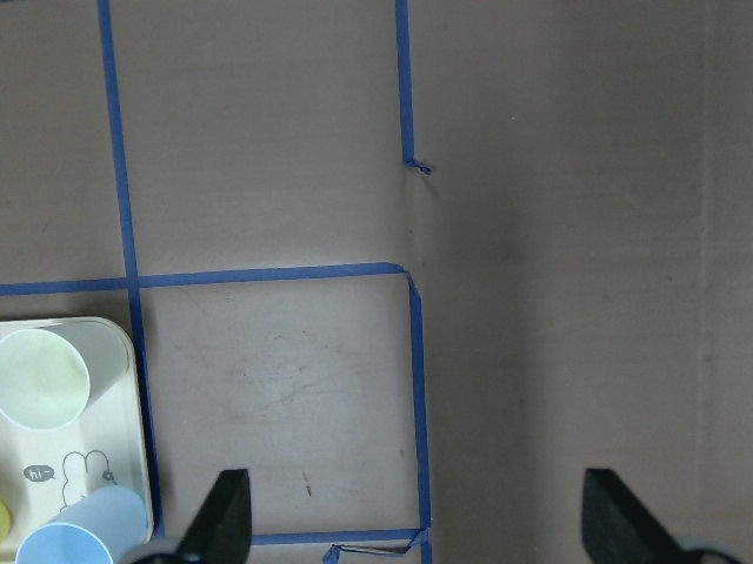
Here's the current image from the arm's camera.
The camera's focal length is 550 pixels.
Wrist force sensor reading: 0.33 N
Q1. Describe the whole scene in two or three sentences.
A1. A dull grey-brown surface is marked with strips of blue tape, and its right side is bare. At the lower left is a white tray with a cartoon bunny on it, holding a pale green cup, a light blue cup and part of something yellow. Two dark gripper fingers show at the bottom edge.

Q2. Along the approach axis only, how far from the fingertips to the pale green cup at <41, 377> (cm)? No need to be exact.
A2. 27 centimetres

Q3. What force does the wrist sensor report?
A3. 0.33 N

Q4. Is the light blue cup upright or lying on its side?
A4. Lying on its side

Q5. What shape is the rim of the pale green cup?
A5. The rim of the pale green cup is round.

